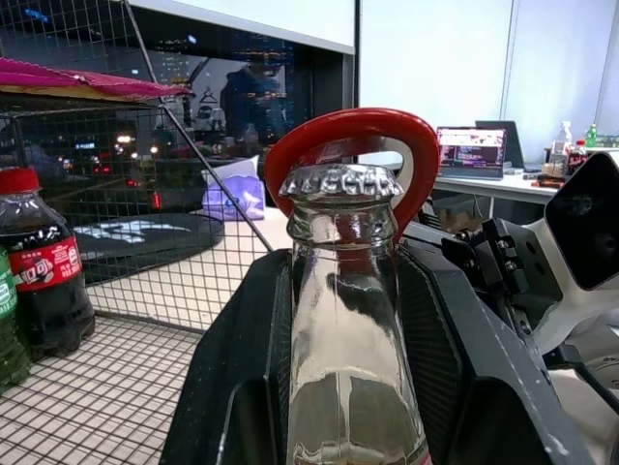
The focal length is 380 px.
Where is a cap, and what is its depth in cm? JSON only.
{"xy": [15, 179], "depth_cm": 28.7}
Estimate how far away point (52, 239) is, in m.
0.30
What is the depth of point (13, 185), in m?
0.28
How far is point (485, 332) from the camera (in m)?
0.06
